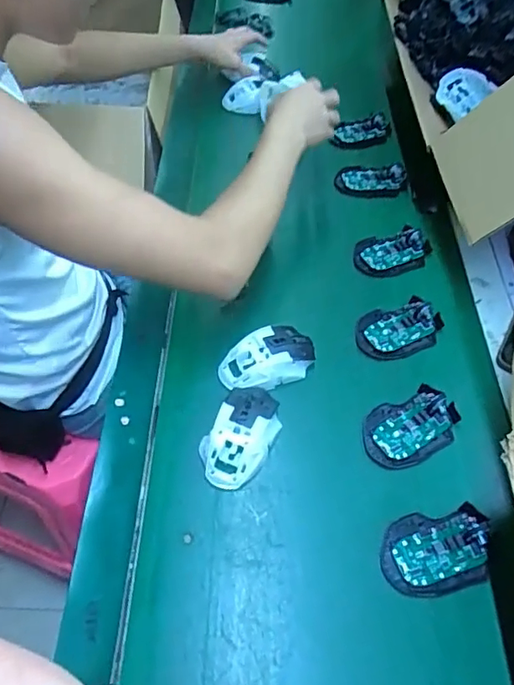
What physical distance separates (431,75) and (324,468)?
0.705 m

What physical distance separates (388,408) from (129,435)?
0.950 feet

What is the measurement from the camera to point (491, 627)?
1.626ft

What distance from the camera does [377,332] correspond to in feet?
2.235

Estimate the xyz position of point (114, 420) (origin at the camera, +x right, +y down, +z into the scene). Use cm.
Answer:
(-15.4, 8.5, 59.0)

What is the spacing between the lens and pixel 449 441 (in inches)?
23.71

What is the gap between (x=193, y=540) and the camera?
20.44 inches

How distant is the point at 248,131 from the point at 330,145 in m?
0.177

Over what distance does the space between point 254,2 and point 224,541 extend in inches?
48.32

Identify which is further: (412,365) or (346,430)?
(412,365)

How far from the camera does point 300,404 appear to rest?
61.7 cm

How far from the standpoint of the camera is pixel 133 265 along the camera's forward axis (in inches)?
21.31

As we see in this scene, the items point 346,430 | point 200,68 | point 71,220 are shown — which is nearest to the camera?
point 71,220

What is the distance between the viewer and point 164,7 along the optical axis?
1149 millimetres

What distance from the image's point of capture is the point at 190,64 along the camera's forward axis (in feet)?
3.223

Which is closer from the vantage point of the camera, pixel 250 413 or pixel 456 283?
pixel 250 413

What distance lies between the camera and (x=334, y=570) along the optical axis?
509 mm

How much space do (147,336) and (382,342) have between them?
29.0cm

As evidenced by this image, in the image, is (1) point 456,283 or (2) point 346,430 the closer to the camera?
(2) point 346,430

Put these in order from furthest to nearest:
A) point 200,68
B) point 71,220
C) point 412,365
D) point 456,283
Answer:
point 200,68, point 456,283, point 412,365, point 71,220

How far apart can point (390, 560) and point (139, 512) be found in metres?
0.244

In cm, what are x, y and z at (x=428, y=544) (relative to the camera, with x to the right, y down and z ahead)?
(16.5, 19.5, 52.5)

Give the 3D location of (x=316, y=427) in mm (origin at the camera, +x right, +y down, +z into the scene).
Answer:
(65, 94, 602)
